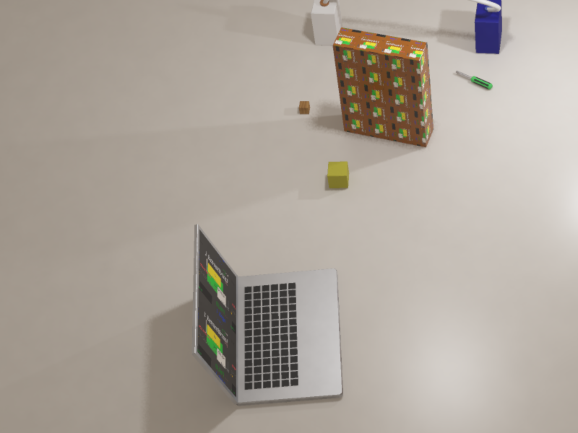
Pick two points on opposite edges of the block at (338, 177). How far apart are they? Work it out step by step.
Actual span ≈ 5.8 cm
Edges: (338, 162), (338, 187)
Span in pixels = 187 - 162 = 25 px
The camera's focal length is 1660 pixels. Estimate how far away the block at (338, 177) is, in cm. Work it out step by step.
Depth = focal length × actual span / span in pixels = 1660 × 5.8 / 25 = 385.1 cm
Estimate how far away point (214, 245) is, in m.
3.500
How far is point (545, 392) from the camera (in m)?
3.327
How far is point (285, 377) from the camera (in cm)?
340.5
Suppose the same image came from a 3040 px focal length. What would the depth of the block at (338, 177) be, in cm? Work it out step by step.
Depth = focal length × actual span / span in pixels = 3040 × 5.8 / 25 = 705.3 cm
